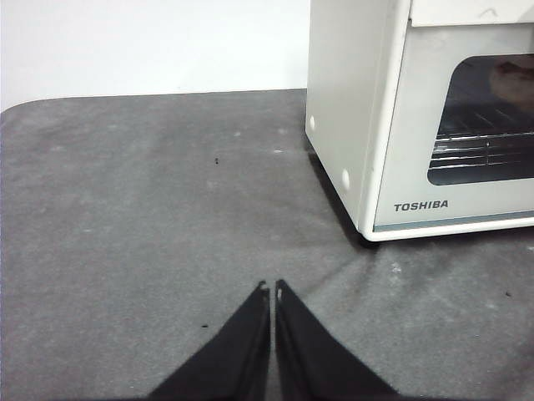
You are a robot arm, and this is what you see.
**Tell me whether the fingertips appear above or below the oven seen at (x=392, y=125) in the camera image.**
below

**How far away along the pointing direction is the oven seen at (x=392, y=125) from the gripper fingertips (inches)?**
about 4.8 inches

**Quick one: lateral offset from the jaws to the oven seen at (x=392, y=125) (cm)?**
right by 7.4 centimetres

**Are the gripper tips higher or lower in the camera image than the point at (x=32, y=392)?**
higher

